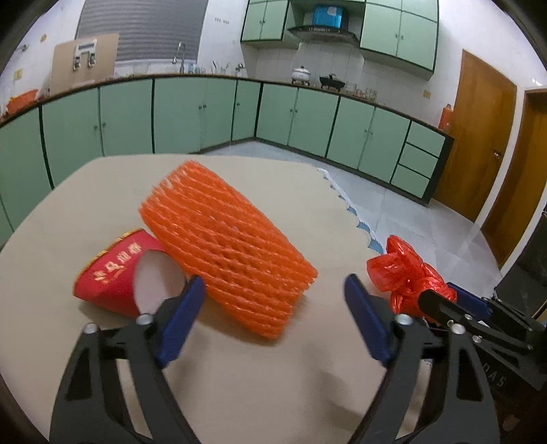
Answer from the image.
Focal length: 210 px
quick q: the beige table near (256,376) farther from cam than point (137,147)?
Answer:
nope
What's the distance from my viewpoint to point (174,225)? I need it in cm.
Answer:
The distance from the camera to point (174,225) is 11.8 centimeters.
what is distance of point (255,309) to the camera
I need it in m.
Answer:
From the lens, point (255,309) is about 0.125 meters away.
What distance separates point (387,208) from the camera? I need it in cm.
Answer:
The depth of point (387,208) is 156.1 centimeters.
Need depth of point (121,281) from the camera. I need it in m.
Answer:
The range from the camera to point (121,281) is 0.099 meters.
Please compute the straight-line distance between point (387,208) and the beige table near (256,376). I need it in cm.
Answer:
A string stretched from point (387,208) to the beige table near (256,376) would measure 173.5 centimeters.
